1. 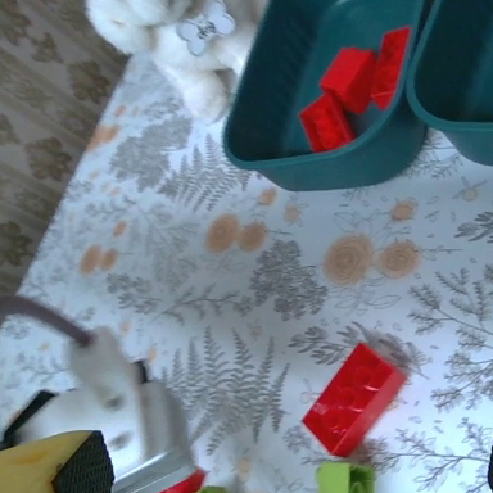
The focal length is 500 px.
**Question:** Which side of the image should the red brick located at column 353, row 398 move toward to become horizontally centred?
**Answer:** Left

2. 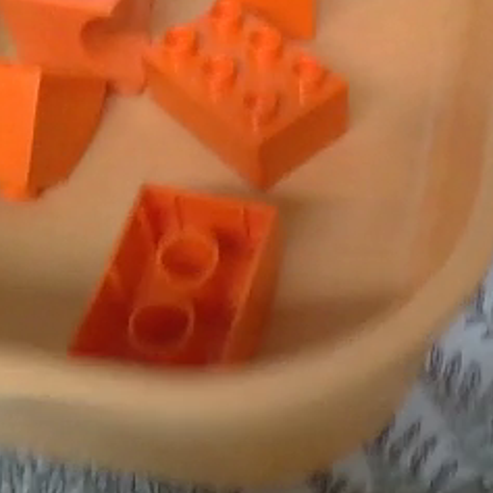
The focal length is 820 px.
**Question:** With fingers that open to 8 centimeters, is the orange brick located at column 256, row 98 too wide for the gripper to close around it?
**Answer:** No

